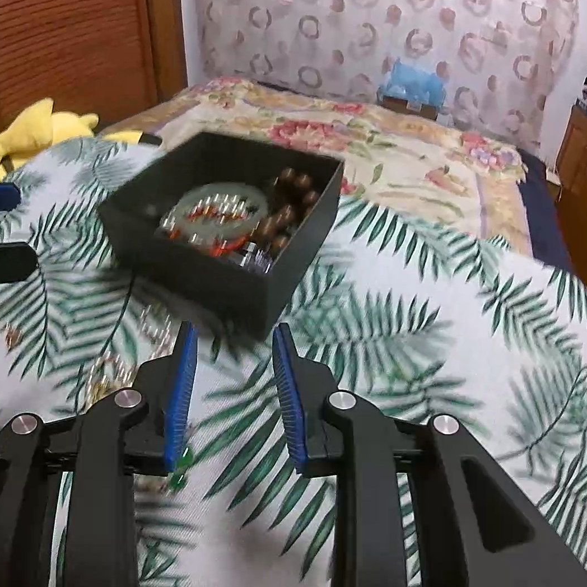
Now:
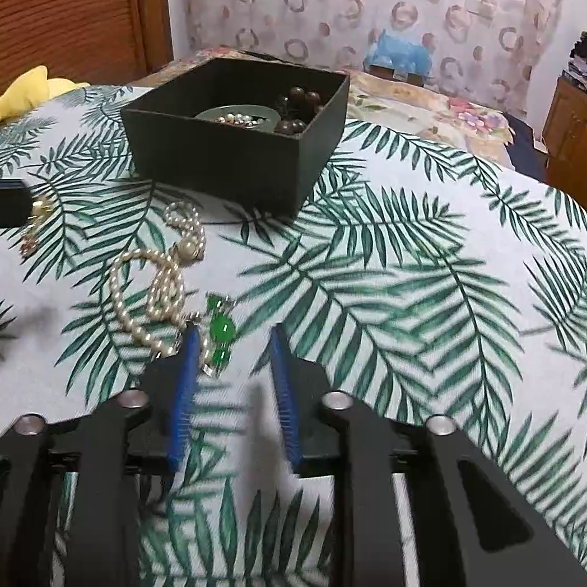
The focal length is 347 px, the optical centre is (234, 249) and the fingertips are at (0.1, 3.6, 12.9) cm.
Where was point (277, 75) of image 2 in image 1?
[267, 154]
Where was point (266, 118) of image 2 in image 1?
[252, 208]
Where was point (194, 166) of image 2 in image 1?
[169, 273]
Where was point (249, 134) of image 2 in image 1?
[218, 259]
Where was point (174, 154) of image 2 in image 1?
[150, 255]
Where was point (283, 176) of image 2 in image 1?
[254, 300]
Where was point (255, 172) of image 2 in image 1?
[227, 291]
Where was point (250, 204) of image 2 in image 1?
[225, 314]
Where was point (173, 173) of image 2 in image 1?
[151, 273]
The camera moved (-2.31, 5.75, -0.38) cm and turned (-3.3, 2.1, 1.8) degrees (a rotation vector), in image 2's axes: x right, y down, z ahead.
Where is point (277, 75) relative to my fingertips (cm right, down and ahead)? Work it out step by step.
Match in image 1: (267, 154)
Lens distortion: too large to triangulate
Depth ≈ 26.7 cm
Right of the camera ≈ 3.6 cm
Down from the camera ≈ -14.8 cm
From the fingertips = (right, down, depth) - fingertips = (3.6, -14.8, 26.7) - (0.1, 3.6, 12.9) = (3.5, -18.4, 13.8) cm
Between the fingers? no
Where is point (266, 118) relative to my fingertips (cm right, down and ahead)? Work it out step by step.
Match in image 1: (252, 208)
Lens distortion: too large to triangulate
Depth ≈ 28.0 cm
Right of the camera ≈ 2.7 cm
Down from the camera ≈ -11.2 cm
From the fingertips = (right, down, depth) - fingertips = (2.7, -11.2, 28.0) - (0.1, 3.6, 12.9) = (2.6, -14.8, 15.1) cm
Between the fingers? no
